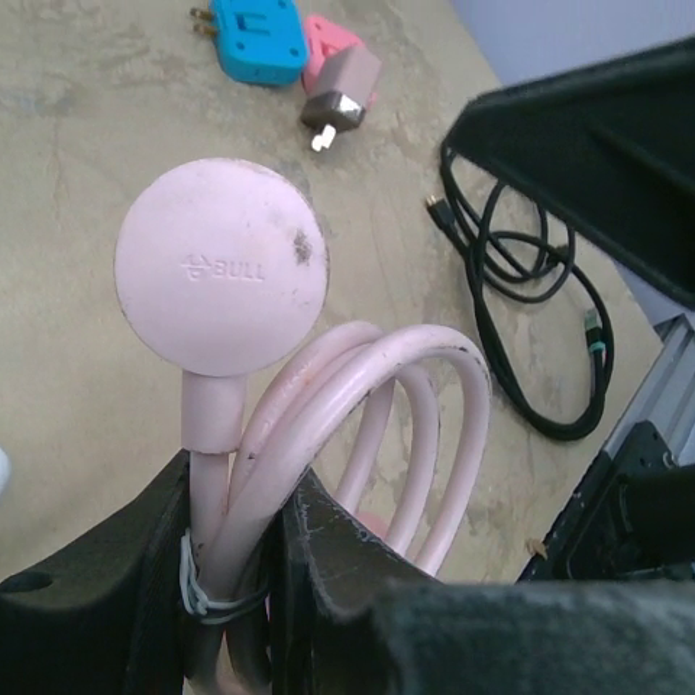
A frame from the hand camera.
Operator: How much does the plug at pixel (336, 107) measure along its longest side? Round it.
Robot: 7 cm
